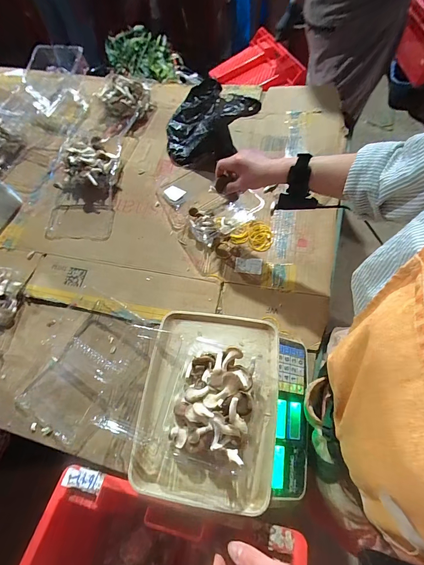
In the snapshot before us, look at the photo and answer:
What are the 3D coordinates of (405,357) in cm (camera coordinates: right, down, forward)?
(15.2, 5.9, 23.0)

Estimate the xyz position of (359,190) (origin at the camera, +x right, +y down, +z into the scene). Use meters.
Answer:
(0.220, -0.137, 0.436)

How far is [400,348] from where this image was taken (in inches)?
9.25

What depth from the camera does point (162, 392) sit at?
49.7 cm

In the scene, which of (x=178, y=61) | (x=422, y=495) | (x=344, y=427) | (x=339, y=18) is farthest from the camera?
(x=178, y=61)

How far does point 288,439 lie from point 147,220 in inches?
22.01

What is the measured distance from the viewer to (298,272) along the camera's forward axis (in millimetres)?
641

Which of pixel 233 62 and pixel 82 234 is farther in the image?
pixel 233 62

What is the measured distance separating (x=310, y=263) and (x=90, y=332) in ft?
1.653

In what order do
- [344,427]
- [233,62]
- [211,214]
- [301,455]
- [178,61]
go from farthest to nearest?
[178,61]
[233,62]
[211,214]
[301,455]
[344,427]

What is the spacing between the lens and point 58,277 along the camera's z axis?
2.217 feet

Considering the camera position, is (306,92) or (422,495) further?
(306,92)

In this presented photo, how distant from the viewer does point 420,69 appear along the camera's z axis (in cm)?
193.3

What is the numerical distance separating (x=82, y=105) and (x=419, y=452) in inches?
42.27

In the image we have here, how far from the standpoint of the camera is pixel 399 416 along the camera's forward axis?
230 mm

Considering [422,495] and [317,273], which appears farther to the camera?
[317,273]

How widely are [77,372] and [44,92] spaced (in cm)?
80.4

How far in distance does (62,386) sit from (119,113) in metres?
0.723

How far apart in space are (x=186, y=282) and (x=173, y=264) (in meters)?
0.055

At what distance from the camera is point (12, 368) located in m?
0.606

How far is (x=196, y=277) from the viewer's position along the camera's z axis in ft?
2.159

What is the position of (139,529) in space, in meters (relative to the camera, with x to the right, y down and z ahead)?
(-0.161, 0.546, 0.644)

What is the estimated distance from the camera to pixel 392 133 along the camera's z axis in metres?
2.163
